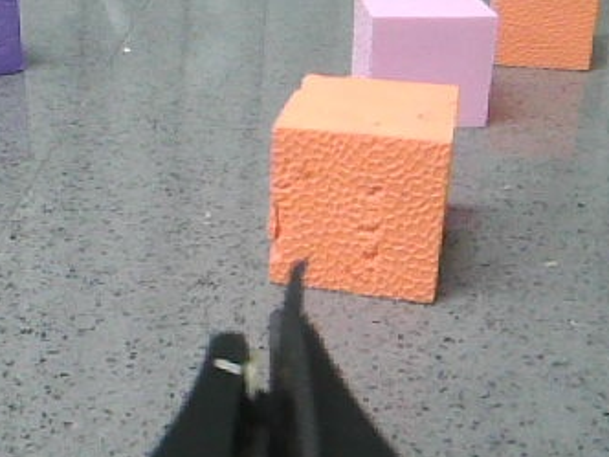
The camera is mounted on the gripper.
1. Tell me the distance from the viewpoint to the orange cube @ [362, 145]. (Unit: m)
0.295 meters
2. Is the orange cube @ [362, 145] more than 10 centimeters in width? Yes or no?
no
